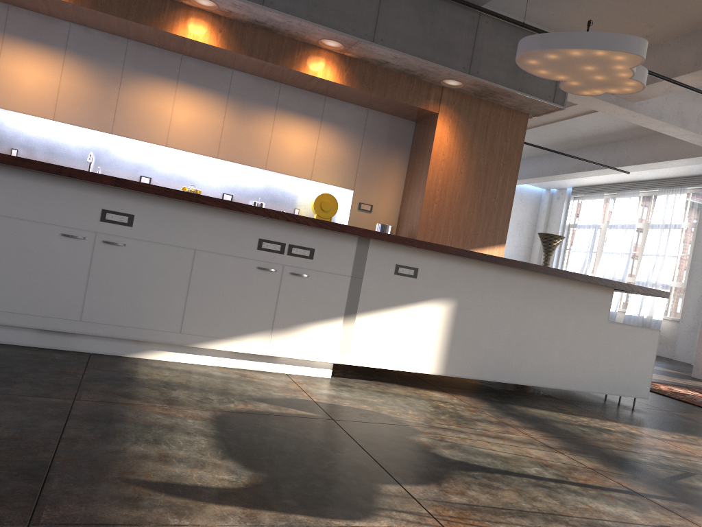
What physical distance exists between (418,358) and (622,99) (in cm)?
553

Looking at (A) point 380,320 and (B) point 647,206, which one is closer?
(A) point 380,320

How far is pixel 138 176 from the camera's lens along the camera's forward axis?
5.97 m

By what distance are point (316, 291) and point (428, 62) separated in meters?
2.94

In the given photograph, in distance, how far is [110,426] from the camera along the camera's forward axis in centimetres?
218

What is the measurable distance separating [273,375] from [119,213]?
1.26 meters

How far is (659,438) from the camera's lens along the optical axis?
3.84m

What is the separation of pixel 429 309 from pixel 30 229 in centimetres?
236

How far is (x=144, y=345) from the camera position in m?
3.43

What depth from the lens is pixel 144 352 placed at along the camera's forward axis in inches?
135

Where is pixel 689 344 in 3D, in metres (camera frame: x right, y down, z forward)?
(6.49, 1.41, 12.60)

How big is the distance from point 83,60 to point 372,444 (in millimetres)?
4786

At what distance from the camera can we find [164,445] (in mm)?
2084

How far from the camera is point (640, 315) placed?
13.8m

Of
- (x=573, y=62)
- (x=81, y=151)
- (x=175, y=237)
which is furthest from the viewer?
(x=81, y=151)

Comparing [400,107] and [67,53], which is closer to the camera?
[67,53]

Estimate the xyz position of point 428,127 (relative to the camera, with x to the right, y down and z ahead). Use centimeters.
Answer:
(55, -157, 642)

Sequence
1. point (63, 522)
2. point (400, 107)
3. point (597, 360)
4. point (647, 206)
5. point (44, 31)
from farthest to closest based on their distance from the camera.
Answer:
point (647, 206), point (400, 107), point (44, 31), point (597, 360), point (63, 522)

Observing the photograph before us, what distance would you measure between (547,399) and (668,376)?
490cm

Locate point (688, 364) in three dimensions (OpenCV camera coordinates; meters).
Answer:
(6.22, 1.75, 12.12)

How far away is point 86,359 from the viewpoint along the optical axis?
3.15 m

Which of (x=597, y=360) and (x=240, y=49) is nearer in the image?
(x=597, y=360)

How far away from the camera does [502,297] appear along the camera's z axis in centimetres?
422
